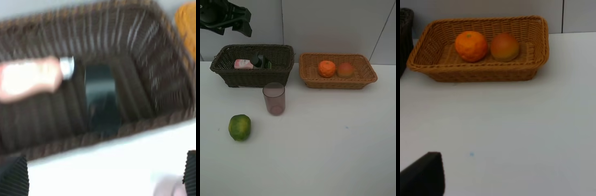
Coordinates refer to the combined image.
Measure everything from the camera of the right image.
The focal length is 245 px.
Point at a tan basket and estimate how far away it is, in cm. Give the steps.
Pixel: (479, 74)
Edge pixels: (411, 52), (548, 47)
Size in the image = sqrt((548 - 411)^2 + (52 - 47)^2) = 137 px
Physical size: about 30.0 cm
Depth = focal length * physical size / size in the image = 245 * 30.0 / 137 = 53.6 cm
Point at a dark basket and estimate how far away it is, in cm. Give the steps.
Pixel: (404, 24)
Edge pixels: (405, 8), (405, 68)
Size in the image = 68 - 8 = 60 px
Physical size: about 14.9 cm
Depth = focal length * physical size / size in the image = 245 * 14.9 / 60 = 60.8 cm
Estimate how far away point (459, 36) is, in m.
0.580
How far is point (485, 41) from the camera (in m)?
0.592
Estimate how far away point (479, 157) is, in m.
0.435
